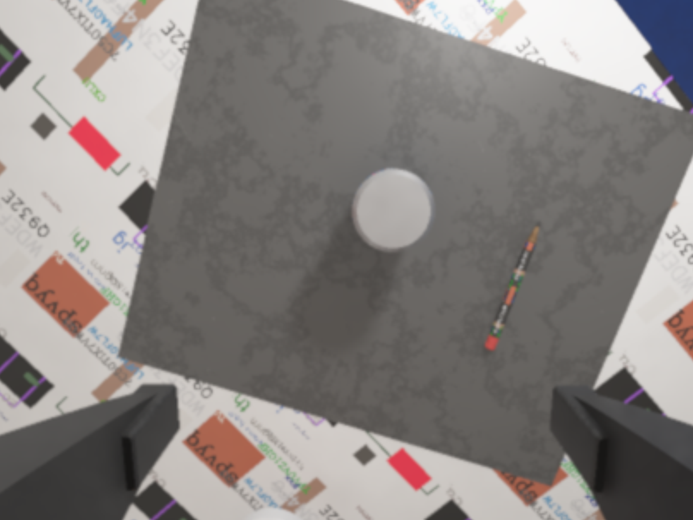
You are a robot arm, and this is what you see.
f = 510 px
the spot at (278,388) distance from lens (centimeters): 56.9
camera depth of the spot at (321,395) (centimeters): 56.8
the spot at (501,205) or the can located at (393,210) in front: can located at (393,210)
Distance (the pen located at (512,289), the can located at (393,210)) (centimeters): 19.1
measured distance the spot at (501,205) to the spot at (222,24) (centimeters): 32.7
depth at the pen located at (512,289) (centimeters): 52.3
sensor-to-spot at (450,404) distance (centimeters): 56.1
